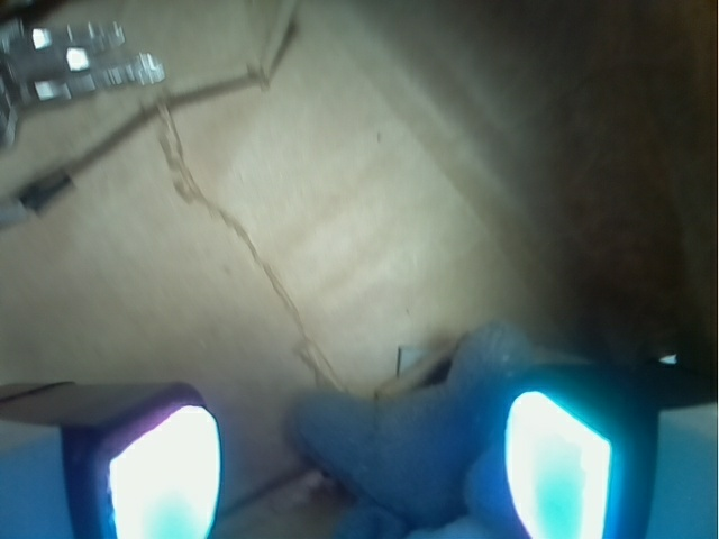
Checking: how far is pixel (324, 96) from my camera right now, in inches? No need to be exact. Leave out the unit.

5

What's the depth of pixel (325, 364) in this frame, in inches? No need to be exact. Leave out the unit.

4

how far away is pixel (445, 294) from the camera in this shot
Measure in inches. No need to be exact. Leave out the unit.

5

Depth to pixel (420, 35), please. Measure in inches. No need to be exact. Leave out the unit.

5

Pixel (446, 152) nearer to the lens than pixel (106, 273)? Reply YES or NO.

NO

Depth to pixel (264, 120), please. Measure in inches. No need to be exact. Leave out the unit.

5

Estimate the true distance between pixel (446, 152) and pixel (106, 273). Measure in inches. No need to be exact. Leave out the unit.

4

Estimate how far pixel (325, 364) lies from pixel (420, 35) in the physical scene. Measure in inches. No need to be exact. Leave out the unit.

4

